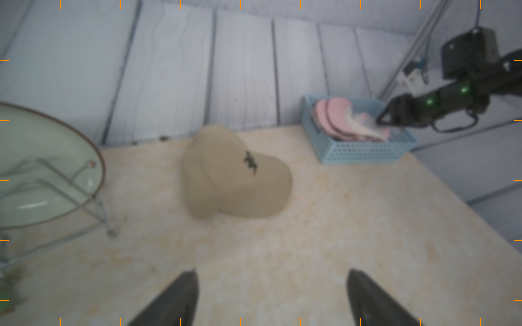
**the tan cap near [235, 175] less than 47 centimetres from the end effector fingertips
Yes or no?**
Yes

